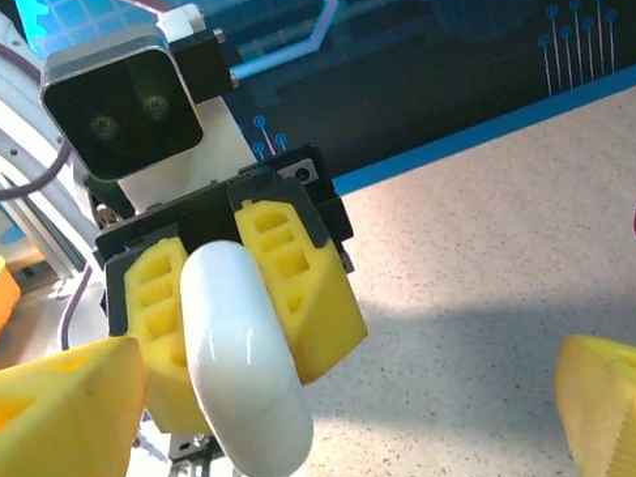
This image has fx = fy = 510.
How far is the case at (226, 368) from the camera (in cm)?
11.3
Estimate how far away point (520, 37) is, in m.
0.773
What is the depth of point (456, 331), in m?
0.492
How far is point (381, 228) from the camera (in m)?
0.665
